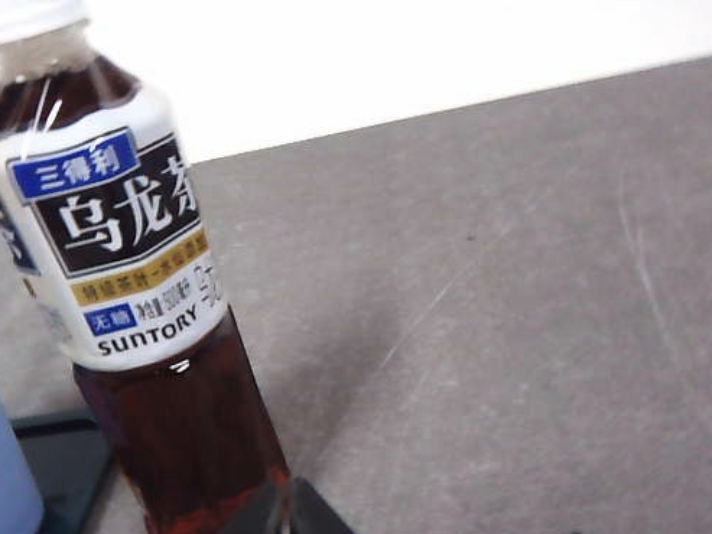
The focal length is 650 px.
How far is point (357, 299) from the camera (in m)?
0.404
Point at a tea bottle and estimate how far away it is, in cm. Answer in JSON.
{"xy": [127, 302], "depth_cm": 19.3}
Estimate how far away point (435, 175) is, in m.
0.537
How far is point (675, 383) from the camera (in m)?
0.286
